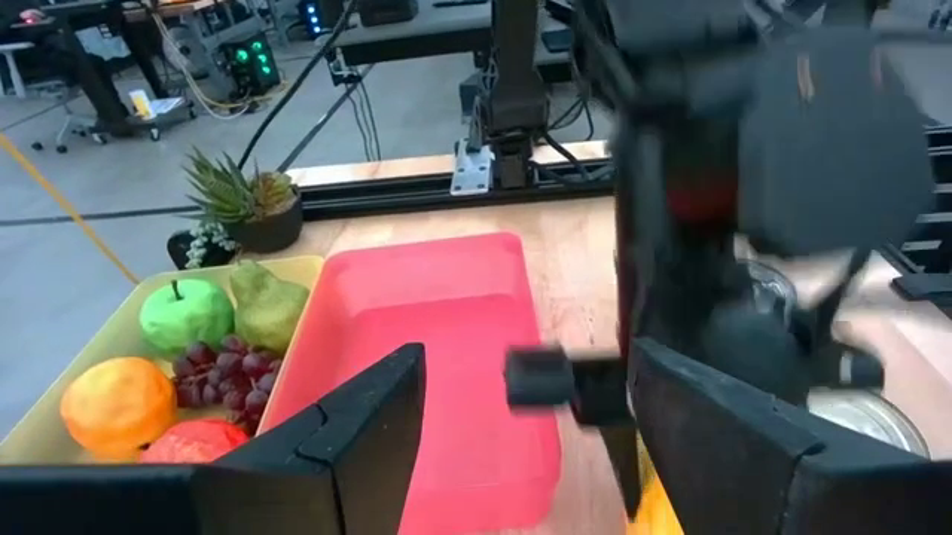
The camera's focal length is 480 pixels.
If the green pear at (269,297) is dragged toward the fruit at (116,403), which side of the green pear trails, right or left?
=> right
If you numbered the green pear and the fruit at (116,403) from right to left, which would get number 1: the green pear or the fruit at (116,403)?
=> the green pear
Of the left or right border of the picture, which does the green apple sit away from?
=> right
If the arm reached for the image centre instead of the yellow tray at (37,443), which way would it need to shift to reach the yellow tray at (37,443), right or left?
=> left
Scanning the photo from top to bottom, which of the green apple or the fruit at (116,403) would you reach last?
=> the fruit
